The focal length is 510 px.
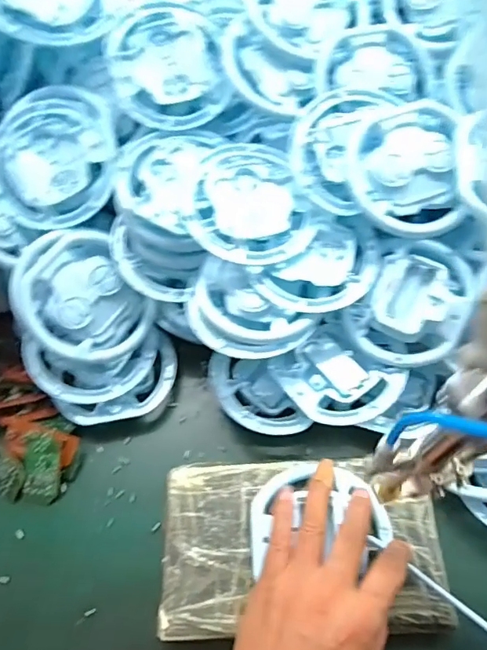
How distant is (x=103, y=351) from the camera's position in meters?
0.423

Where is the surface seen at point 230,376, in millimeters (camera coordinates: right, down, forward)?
(-11, 44, 425)

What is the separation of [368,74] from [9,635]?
50.8 centimetres

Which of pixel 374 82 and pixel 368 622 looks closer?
pixel 368 622

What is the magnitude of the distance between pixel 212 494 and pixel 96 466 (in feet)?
0.357

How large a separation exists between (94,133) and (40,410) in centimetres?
23.9

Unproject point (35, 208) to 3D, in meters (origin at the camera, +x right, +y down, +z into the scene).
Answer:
(-0.166, -0.093, 0.423)

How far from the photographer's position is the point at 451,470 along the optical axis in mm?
270

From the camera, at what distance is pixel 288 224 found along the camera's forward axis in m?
0.388

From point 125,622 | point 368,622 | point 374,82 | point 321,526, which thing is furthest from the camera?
point 374,82

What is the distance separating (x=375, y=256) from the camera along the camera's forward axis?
394mm

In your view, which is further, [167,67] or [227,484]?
[167,67]

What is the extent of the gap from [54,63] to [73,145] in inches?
3.69

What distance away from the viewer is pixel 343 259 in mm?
392

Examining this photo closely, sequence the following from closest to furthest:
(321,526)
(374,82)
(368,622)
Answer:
1. (368,622)
2. (321,526)
3. (374,82)

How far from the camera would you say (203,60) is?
434mm

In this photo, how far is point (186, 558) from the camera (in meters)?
0.366

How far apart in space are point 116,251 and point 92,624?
28.5cm

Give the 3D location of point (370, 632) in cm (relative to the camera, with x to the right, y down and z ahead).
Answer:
(7.5, 18.1, 28.6)

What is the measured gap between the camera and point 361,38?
0.413 meters

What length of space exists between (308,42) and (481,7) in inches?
5.28

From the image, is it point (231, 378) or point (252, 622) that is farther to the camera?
point (231, 378)

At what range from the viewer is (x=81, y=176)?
42.6cm
